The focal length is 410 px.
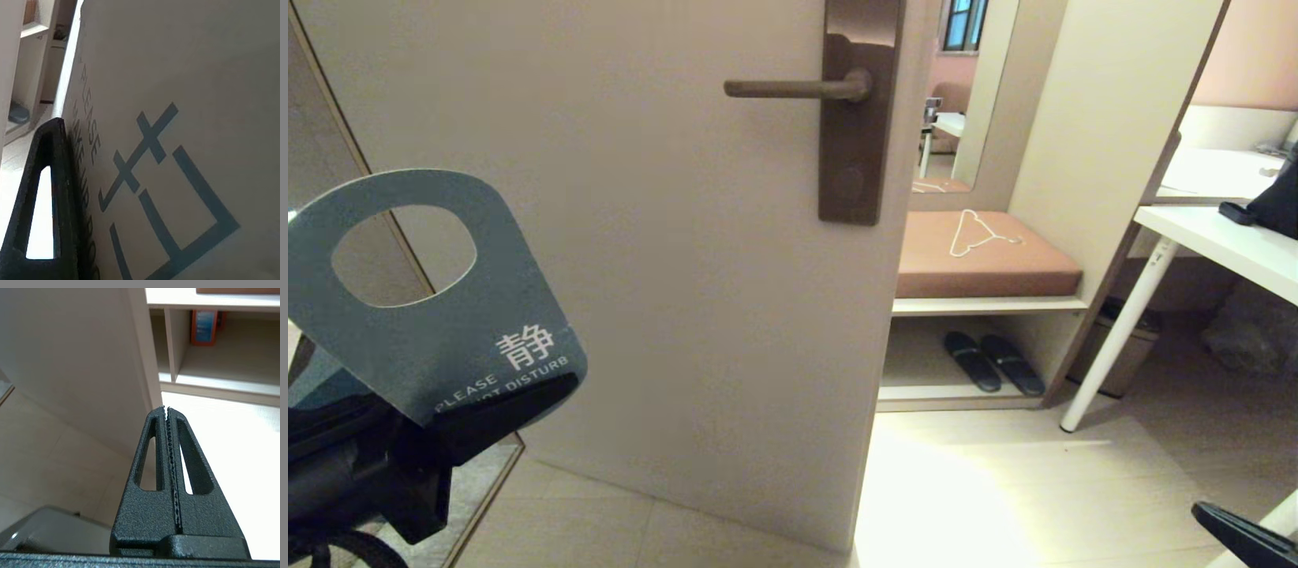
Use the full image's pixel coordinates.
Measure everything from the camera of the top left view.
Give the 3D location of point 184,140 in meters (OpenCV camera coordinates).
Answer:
(0.007, 0.000, 0.069)

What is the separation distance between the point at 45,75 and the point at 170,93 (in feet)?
4.812

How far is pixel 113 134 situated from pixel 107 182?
1.0 centimetres

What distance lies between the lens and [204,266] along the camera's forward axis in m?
0.063

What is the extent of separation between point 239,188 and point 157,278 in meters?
0.021

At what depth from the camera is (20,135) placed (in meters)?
1.470

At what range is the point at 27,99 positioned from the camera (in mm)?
1452

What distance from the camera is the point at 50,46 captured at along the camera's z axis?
1356mm

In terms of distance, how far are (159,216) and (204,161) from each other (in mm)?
13

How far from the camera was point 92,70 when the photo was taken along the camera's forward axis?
10.5 centimetres

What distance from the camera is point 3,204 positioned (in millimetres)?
1203

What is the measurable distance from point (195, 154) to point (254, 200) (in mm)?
11

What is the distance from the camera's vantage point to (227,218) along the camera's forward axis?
2.45 inches

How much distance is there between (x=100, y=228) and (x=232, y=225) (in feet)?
0.113

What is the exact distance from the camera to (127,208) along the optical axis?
7.9 centimetres

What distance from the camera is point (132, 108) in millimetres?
83

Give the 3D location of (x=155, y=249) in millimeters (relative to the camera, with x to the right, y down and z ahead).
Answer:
(2, 19, 71)

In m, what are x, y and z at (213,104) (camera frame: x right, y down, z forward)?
(0.011, -0.005, 0.067)
